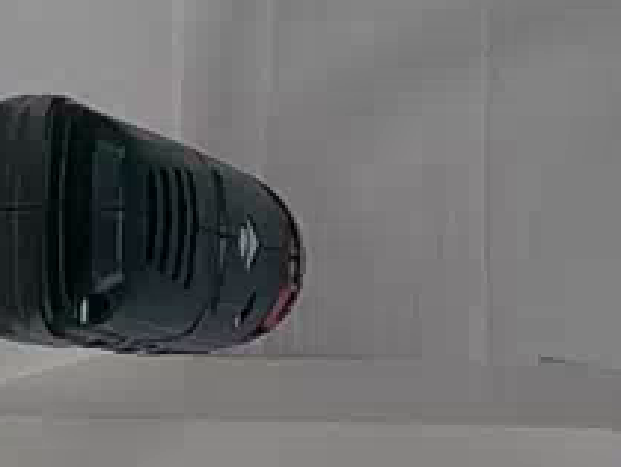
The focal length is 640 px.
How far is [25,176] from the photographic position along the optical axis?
10.0 centimetres

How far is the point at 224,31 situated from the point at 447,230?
15.59 inches

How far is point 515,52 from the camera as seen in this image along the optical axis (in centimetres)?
87.8

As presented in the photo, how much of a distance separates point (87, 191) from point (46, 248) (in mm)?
11

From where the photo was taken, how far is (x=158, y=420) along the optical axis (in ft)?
0.830

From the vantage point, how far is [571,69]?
87.6 cm

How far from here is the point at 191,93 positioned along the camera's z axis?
0.867 metres

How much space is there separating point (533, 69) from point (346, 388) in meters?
0.654

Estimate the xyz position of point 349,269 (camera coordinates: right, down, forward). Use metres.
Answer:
(0.047, 0.048, 0.844)

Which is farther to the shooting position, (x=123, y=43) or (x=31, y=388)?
(x=123, y=43)

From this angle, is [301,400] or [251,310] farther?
[301,400]

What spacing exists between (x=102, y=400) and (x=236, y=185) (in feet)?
0.644

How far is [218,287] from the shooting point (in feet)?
0.440

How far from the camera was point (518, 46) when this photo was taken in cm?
87.9

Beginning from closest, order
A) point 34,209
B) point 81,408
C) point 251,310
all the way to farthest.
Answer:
1. point 34,209
2. point 251,310
3. point 81,408

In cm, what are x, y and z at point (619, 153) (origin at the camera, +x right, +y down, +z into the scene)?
(38.6, -9.9, 86.4)

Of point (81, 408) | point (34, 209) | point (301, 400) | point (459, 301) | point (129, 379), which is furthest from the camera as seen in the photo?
point (459, 301)

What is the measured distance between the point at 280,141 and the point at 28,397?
60.3cm

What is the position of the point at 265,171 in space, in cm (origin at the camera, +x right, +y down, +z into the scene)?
(-6.2, -8.1, 85.7)

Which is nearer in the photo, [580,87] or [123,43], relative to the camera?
[123,43]

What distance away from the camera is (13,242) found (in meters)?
0.099

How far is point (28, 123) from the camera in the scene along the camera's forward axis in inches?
4.04

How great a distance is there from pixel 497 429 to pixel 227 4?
2.491ft
